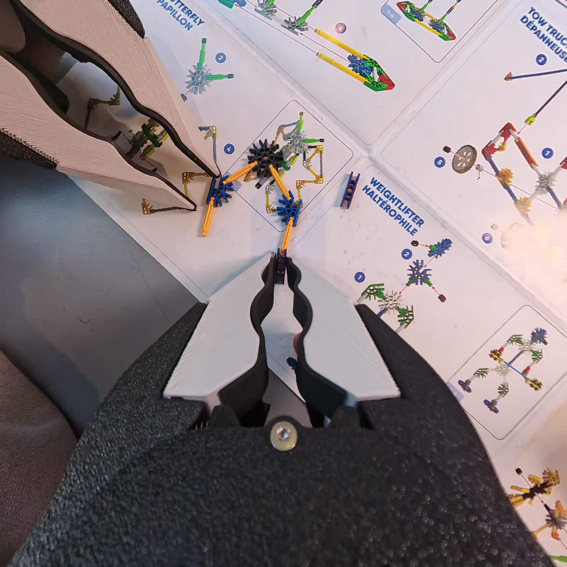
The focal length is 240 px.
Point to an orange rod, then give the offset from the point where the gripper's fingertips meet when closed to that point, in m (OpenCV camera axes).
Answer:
[286, 236], offset (0.002, -0.015, -0.002)

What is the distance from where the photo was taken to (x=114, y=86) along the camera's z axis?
15.9cm

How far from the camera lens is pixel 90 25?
0.310 ft

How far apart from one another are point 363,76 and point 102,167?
165 mm

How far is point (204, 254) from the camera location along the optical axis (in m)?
0.156

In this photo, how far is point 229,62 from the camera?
0.157m

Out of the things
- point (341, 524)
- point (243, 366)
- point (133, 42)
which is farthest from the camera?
point (133, 42)

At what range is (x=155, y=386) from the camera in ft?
0.216

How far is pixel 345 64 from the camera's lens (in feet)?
0.507

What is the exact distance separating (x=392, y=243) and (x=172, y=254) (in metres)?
0.144

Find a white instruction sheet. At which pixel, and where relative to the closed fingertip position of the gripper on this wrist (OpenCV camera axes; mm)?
[383, 128], offset (65, -85, 1)

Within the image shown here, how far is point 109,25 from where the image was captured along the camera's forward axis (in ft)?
0.319

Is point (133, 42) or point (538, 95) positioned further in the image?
point (538, 95)

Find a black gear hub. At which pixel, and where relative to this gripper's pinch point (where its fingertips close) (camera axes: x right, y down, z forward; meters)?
[264, 159], offset (-0.012, -0.066, 0.001)

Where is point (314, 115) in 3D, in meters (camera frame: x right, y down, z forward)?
(0.020, -0.109, 0.155)

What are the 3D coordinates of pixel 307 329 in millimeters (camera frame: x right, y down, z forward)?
(9, 16, 85)

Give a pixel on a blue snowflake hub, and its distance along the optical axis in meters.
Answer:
[288,208], 0.151 meters

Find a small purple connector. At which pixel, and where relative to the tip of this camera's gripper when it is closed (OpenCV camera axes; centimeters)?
[280, 267], offset (-0.2, 0.4, -0.3)

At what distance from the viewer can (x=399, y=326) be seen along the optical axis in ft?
0.498

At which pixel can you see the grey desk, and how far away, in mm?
(92, 291), 158 mm

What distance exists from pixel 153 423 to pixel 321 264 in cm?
12.1

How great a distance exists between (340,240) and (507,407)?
14.7 centimetres

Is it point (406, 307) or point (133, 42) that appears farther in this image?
point (406, 307)
